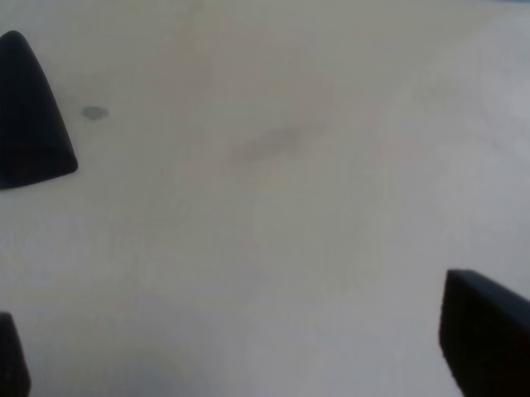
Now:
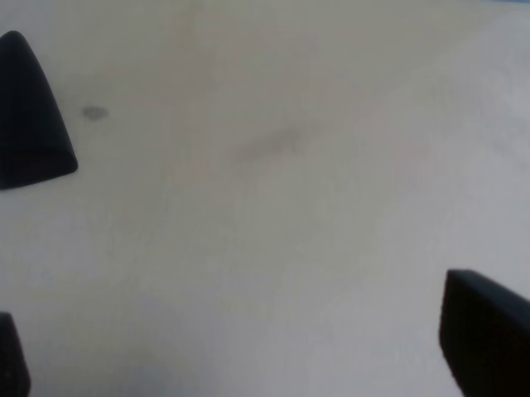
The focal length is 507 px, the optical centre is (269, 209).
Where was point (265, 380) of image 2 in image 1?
[264, 380]
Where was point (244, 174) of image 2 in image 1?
[244, 174]
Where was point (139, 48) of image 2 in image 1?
[139, 47]
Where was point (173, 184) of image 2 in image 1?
[173, 184]
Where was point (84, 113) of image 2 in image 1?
[83, 113]
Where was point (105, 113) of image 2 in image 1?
[105, 113]
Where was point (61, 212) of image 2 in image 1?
[61, 212]
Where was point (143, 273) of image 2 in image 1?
[143, 273]
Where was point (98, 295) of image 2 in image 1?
[98, 295]
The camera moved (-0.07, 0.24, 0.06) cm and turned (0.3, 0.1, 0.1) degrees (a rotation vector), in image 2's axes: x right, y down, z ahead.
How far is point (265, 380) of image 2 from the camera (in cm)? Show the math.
Same point in image 1: (264, 380)
Lens distortion: small
Without the rotation = (264, 380) rotated by (-0.3, -0.1, -0.1) degrees = (263, 383)
Shift in y = 383 − 380 = 3 px, too small to triangulate
Estimated depth ≈ 35.0 cm
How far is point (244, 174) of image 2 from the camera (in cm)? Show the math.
Same point in image 1: (244, 174)
Lens distortion: small
Without the rotation = (244, 174) rotated by (-0.3, -0.1, -0.1) degrees = (243, 177)
Shift in y = 177 − 174 = 3 px, too small to triangulate
Estimated depth ≈ 44.6 cm
